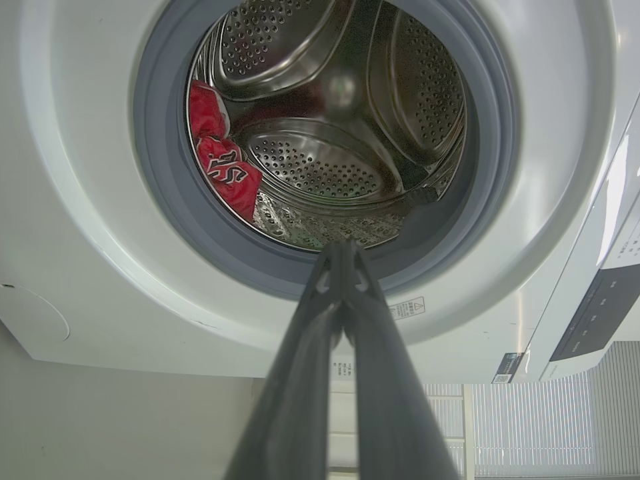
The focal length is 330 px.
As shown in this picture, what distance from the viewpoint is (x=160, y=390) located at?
2.898 ft

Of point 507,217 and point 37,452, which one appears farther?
point 37,452

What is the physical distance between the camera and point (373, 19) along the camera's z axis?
0.544 meters

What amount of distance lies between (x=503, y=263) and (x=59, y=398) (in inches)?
28.88

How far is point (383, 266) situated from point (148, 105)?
287mm

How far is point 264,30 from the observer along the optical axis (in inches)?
23.21

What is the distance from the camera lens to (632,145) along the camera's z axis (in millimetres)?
252

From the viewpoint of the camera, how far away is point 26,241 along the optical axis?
1.232ft

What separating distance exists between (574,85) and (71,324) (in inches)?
24.07

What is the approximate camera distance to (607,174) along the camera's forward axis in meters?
0.269

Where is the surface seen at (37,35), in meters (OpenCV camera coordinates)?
(-0.224, -0.162, 0.263)

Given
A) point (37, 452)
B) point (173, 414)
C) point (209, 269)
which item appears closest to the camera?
point (209, 269)

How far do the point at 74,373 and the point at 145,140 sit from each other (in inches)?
20.94

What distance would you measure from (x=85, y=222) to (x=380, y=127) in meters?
0.510

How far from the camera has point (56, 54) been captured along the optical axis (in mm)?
279

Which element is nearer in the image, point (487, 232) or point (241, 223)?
point (487, 232)

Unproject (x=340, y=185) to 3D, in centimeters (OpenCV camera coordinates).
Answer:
(4.6, -12.6, 75.3)

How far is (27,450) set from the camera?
0.531m

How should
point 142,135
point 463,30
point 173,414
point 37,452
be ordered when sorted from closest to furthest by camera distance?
1. point 463,30
2. point 142,135
3. point 37,452
4. point 173,414

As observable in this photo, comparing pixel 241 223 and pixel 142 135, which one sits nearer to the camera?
pixel 142 135

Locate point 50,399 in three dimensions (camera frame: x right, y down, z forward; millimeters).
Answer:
(-448, 266, 577)

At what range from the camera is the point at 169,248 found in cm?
38.5

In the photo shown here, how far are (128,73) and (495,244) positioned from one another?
37.6 cm
